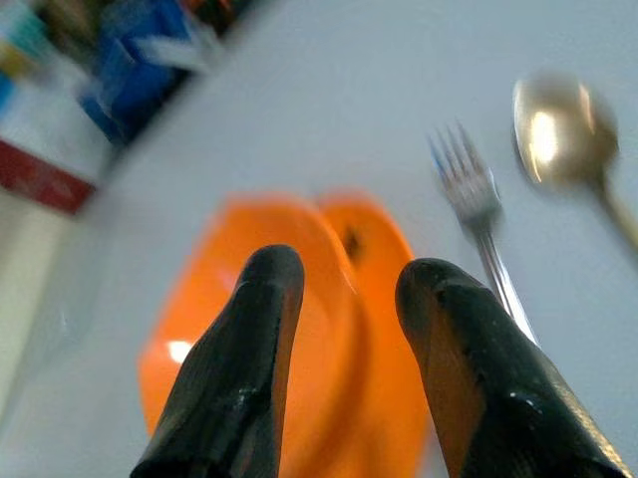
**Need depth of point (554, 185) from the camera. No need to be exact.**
Looks like 21 centimeters.

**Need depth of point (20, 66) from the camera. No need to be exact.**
Looks like 91 centimeters.

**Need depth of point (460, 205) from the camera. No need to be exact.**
Looks like 24 centimeters.

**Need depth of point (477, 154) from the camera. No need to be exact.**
Looks like 24 centimeters.

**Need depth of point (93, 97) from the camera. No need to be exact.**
Looks like 85 centimeters.

